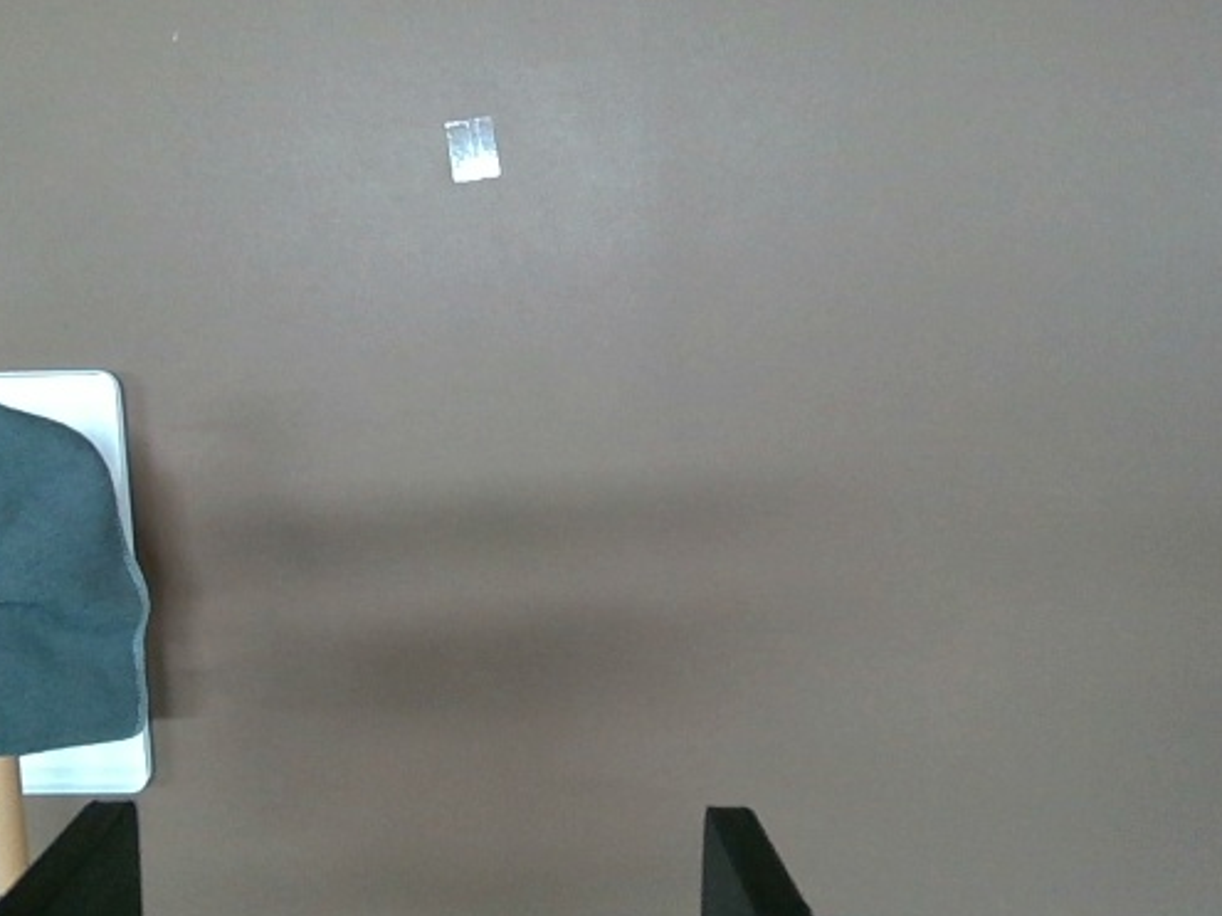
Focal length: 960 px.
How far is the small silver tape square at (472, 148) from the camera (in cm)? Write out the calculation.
True size ≈ 3.1 cm
Opposite edges: (468, 120), (477, 181)
Size in pixels = √((477 - 468)² + (181 - 120)²) = 62 px
Depth = focal length · true size / size in pixels = 960 · 3.1 / 62 = 48.0 cm
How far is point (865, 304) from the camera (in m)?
0.500
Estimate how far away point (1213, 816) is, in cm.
54.7
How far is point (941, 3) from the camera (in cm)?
47.5
